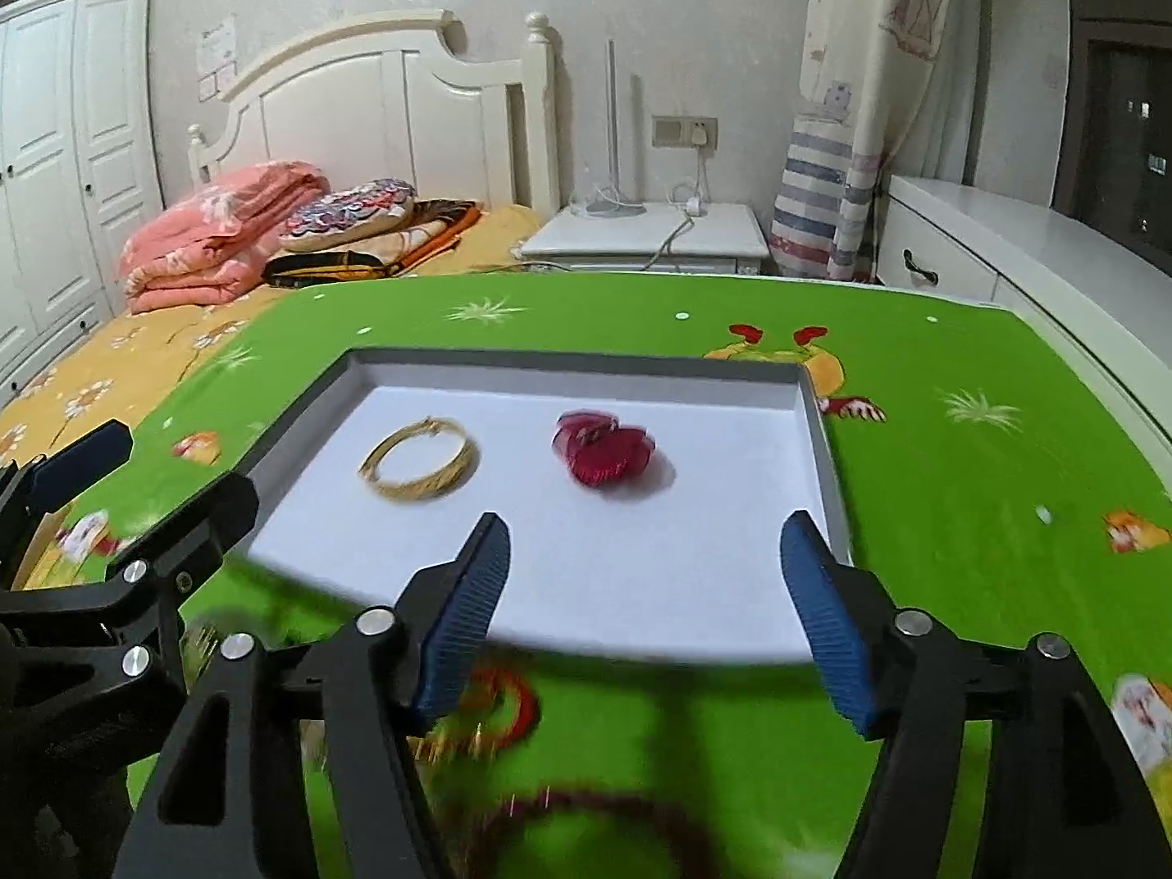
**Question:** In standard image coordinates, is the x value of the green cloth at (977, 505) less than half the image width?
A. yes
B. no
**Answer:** B

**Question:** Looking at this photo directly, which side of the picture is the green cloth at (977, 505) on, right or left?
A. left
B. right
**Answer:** B

